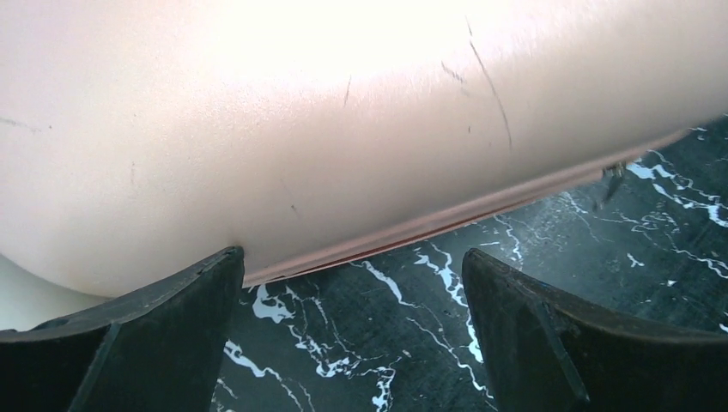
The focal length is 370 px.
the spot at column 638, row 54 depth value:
0.119 meters.
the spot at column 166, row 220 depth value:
0.132 meters.
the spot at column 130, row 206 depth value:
0.129 meters.
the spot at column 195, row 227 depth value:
0.134 meters.
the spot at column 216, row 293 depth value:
0.121 meters.
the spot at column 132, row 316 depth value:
0.078 meters.
